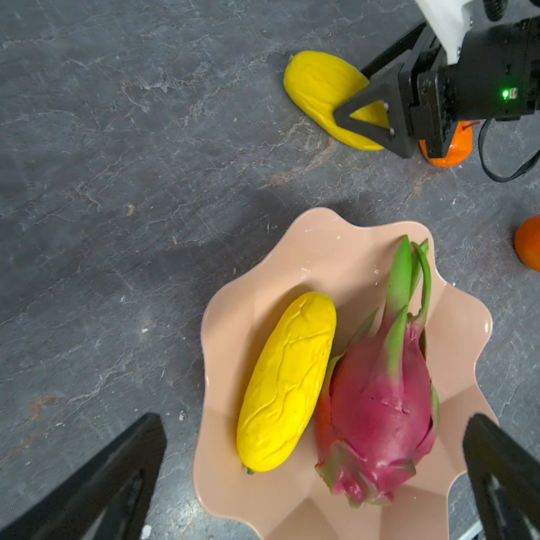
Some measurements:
distance from camera to the fruit bowl = 10.2 in
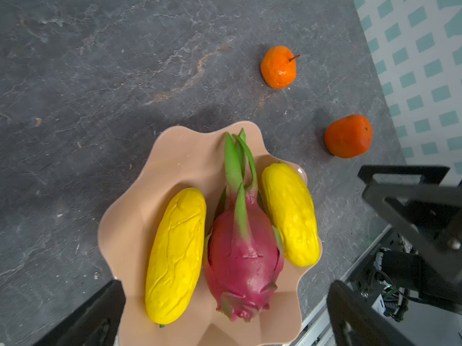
distance from camera to the smaller orange at <279, 64> = 12.7 in
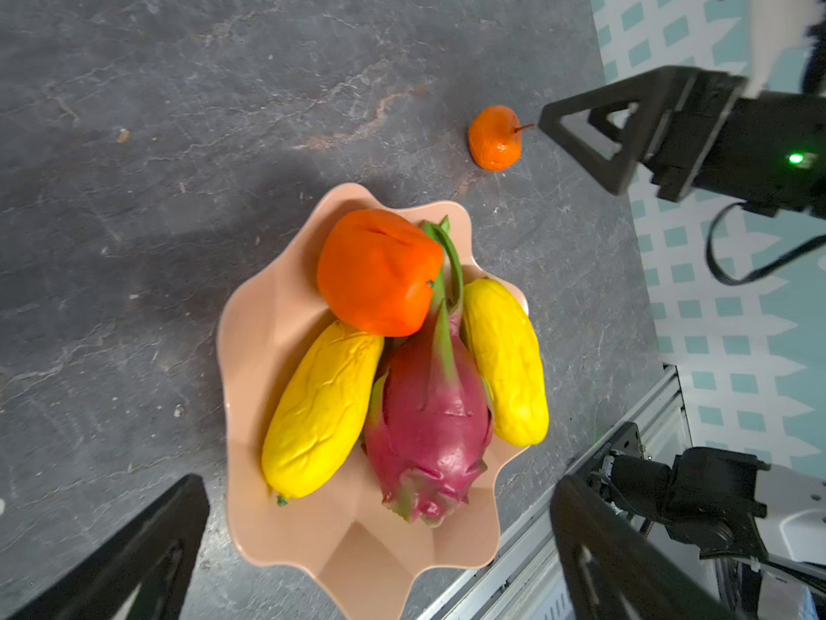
distance from camera to the dragon fruit at <427, 427> = 8.0 in
